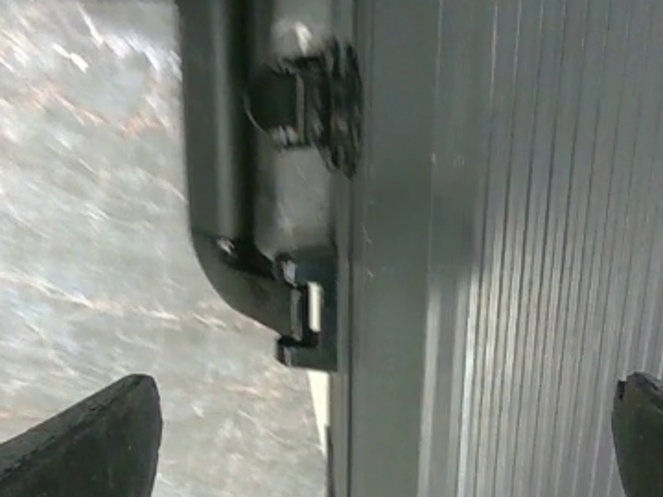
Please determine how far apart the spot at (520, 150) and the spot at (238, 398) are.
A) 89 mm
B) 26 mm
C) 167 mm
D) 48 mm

C

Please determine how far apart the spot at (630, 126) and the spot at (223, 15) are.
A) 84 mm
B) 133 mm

B

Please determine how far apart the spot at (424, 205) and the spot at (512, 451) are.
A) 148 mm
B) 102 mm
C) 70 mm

C

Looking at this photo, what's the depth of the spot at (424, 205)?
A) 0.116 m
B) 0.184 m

B

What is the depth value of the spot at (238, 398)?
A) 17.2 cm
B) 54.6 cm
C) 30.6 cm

C

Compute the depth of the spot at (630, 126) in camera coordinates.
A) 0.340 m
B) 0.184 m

B

